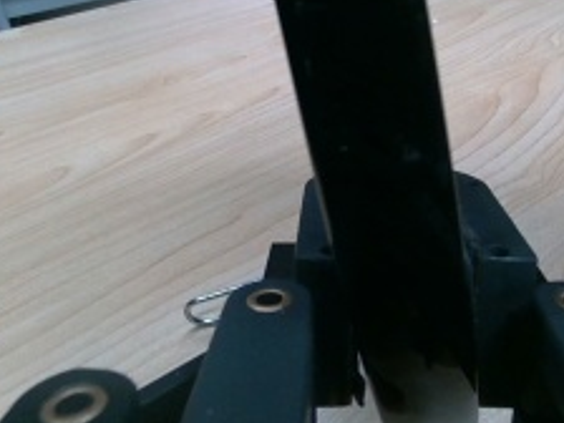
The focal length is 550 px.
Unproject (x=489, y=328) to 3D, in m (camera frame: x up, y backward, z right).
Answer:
(-0.017, -0.077, 0.030)

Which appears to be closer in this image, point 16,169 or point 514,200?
point 514,200

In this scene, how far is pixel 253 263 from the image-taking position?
23.2 centimetres

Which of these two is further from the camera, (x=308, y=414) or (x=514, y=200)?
(x=514, y=200)

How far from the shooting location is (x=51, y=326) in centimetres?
21.5

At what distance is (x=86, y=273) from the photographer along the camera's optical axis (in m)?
0.235

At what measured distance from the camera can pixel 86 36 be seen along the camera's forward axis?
44.2 cm

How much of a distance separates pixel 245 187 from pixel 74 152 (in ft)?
0.344

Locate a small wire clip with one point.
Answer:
(205, 305)

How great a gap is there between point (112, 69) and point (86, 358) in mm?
248

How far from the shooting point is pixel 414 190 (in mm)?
61

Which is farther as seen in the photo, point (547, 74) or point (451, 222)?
point (547, 74)

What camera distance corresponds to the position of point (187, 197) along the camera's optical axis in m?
0.270

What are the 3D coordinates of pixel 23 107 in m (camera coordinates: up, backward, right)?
(0.066, -0.355, -0.160)

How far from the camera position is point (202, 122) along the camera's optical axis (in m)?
0.325

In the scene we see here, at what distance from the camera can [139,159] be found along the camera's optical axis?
30.0cm

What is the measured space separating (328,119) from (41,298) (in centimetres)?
19.9

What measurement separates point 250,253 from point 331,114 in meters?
0.180
